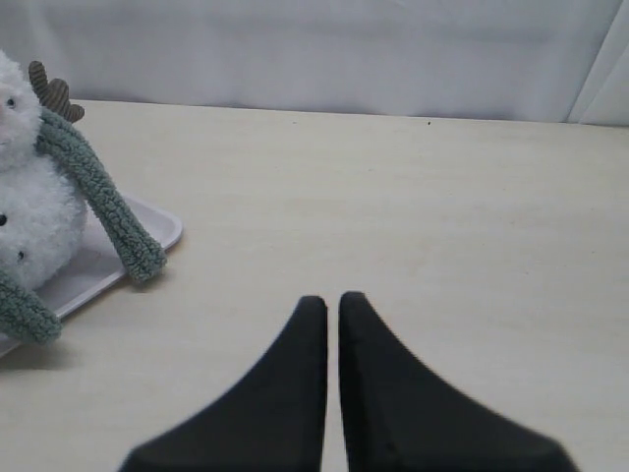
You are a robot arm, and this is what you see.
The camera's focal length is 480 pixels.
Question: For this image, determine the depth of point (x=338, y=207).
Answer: 19.2 in.

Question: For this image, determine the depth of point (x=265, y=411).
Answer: 2.6 in.

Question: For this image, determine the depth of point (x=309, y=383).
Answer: 3.0 in.

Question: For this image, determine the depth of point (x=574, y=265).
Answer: 17.0 in.

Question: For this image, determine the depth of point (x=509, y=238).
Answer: 18.1 in.

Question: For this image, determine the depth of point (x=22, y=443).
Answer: 10.9 in.

